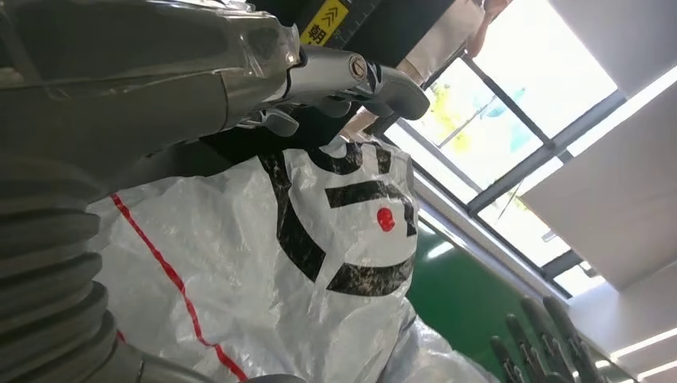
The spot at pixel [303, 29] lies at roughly 32.6 cm from the camera.
